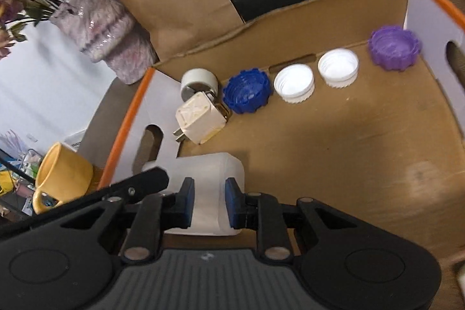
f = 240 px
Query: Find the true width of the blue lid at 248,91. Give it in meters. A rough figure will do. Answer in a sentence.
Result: The span of the blue lid at 248,91 from edge to edge is 0.05 meters.
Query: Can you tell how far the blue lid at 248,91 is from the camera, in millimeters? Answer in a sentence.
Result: Relative to the camera, the blue lid at 248,91 sits at a depth of 246 millimeters.
